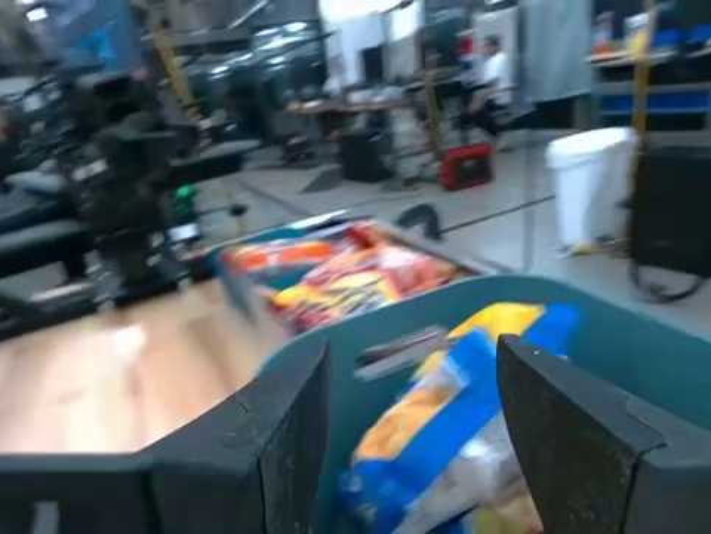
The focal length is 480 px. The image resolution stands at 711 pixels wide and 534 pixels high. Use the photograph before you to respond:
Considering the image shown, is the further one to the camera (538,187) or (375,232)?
(538,187)

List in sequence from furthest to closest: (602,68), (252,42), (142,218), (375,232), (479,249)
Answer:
1. (252,42)
2. (602,68)
3. (479,249)
4. (142,218)
5. (375,232)

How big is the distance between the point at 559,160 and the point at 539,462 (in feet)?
9.04

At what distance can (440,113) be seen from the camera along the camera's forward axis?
4363 millimetres

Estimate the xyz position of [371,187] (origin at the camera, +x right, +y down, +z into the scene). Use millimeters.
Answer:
(149, -742, 4502)

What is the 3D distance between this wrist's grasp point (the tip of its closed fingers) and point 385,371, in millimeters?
185

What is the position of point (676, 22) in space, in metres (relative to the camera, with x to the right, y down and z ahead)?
(1.532, -1.164, 2.212)

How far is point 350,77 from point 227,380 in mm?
4860

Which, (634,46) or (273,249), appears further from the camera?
(634,46)

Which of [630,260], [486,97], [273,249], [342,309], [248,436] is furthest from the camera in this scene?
[486,97]

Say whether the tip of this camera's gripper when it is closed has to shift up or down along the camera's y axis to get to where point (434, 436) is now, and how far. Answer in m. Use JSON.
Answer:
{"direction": "down", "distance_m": 0.048}

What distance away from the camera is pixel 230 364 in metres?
0.50

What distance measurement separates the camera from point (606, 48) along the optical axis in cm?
377.7

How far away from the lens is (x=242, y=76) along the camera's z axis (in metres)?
4.93

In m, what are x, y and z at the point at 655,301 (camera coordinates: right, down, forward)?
(1.287, 0.150, 1.991)

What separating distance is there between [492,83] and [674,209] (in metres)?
2.72

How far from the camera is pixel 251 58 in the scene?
4.87 m

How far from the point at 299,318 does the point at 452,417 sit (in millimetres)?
181

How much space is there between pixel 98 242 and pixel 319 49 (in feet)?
15.50

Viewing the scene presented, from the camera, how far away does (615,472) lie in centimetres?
6.0

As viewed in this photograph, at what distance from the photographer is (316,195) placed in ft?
15.23

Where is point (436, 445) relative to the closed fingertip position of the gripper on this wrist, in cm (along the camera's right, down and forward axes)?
(1.7, 5.1, 7.8)

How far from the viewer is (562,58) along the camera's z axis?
434.0cm

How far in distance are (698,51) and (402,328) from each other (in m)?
2.77

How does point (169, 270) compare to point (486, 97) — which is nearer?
point (169, 270)

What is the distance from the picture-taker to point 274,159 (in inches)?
207.40

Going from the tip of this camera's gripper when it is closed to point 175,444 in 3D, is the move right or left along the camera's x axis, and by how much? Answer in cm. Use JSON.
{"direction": "left", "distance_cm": 3.8}
